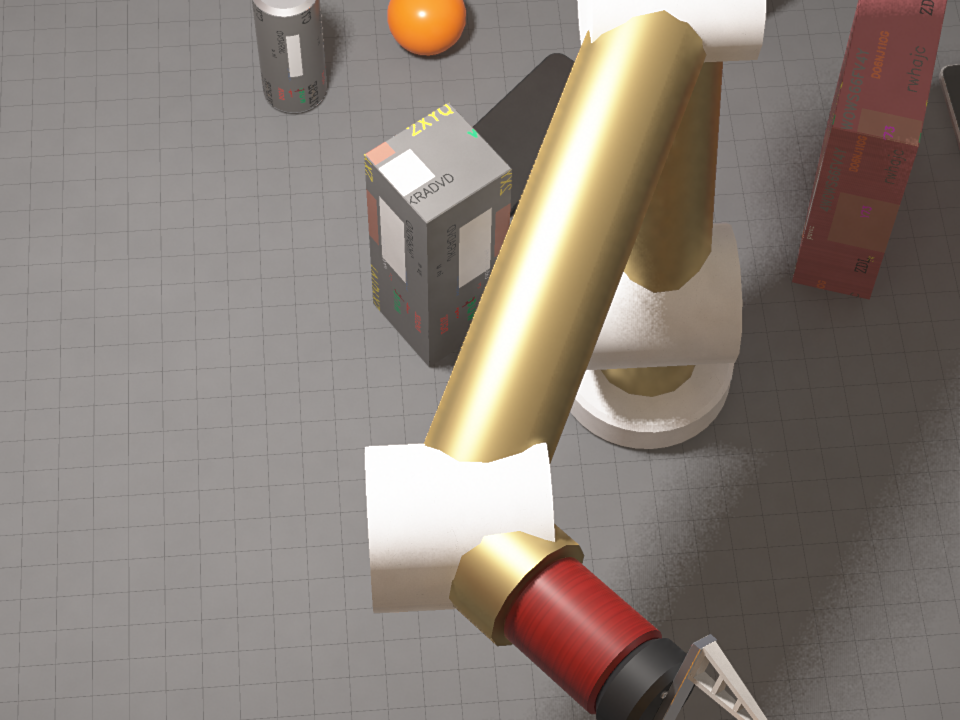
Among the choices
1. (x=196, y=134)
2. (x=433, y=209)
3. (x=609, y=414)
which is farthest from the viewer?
(x=196, y=134)

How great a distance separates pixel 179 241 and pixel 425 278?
26.1 cm

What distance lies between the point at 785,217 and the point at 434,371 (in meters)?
0.315

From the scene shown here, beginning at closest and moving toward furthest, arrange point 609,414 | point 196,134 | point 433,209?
point 433,209 → point 609,414 → point 196,134

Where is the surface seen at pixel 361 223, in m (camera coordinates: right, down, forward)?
(-0.095, -0.109, 1.752)

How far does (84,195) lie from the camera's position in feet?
5.782

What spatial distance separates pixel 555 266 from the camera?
4.425ft

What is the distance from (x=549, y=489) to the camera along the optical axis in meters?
1.308

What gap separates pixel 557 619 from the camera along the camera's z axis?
4.194ft

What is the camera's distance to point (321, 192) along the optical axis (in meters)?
1.767

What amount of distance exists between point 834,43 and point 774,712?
602 millimetres

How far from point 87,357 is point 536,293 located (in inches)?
19.02

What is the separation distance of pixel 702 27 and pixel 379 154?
26.5 centimetres

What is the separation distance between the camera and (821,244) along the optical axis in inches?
65.89

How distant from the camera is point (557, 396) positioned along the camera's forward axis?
4.410ft

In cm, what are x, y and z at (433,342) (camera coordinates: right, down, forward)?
(-3.5, -1.3, 165.9)

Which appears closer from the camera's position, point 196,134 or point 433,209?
point 433,209

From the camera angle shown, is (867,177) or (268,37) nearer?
(867,177)

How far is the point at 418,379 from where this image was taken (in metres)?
1.682

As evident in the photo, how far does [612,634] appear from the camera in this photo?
4.158 ft

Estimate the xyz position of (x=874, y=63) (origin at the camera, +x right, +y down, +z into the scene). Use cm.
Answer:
(28.4, -21.3, 157.5)

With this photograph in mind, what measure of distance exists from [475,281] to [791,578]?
1.048ft
